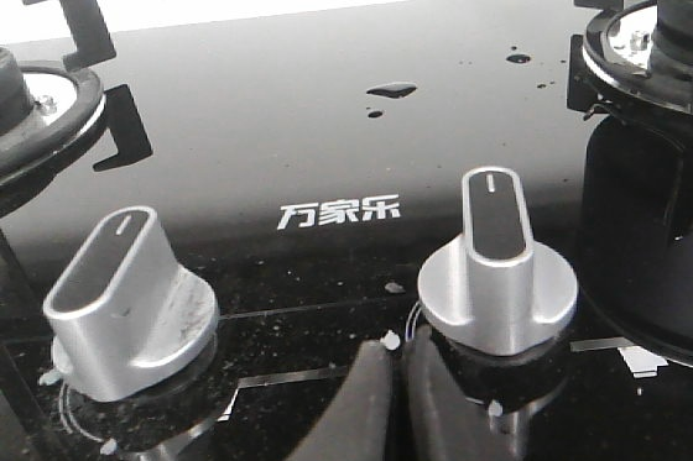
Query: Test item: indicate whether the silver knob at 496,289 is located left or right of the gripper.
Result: right
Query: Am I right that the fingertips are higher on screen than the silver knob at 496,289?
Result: no
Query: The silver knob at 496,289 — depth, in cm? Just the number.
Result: 13.9
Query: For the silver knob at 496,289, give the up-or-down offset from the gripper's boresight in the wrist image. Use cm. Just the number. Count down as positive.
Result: -0.7
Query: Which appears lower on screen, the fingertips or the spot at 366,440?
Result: the spot at 366,440
